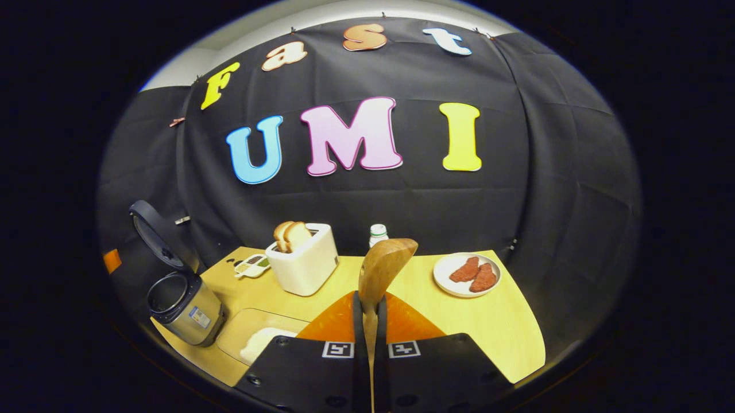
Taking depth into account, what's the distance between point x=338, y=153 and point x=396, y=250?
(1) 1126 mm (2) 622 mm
2

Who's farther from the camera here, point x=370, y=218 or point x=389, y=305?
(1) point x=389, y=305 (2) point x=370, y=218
2

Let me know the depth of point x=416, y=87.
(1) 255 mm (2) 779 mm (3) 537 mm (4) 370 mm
3

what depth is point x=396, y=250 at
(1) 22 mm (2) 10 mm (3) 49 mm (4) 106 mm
4

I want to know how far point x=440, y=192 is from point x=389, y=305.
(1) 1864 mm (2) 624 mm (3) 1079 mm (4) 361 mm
2

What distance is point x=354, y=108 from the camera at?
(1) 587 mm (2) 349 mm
1

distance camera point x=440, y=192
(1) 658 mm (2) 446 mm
1

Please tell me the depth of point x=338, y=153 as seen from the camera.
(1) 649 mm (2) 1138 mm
1

